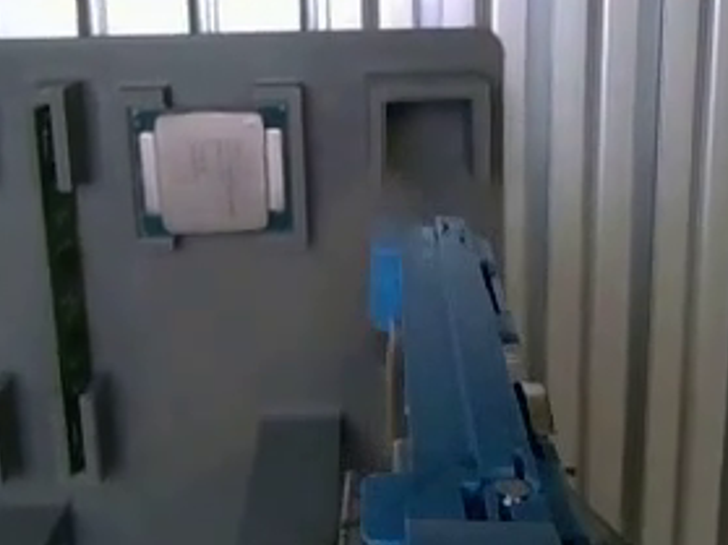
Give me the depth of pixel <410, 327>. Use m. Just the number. 0.197
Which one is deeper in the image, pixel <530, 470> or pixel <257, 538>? pixel <257, 538>
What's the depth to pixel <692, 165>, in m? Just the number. 0.382
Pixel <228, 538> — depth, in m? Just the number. 0.411
